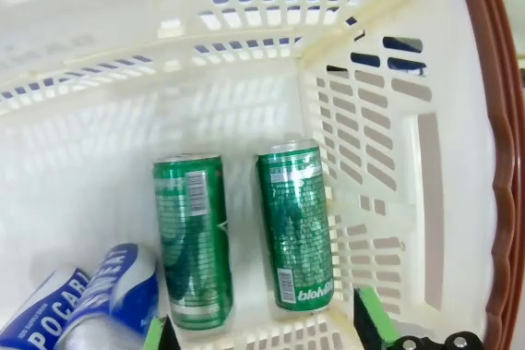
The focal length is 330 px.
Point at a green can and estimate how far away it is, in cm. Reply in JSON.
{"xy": [188, 179], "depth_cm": 21.9}
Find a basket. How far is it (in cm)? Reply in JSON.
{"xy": [100, 74], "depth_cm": 20.6}
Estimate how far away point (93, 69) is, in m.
0.19
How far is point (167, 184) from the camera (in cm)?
22.0
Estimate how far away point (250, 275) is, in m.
0.29
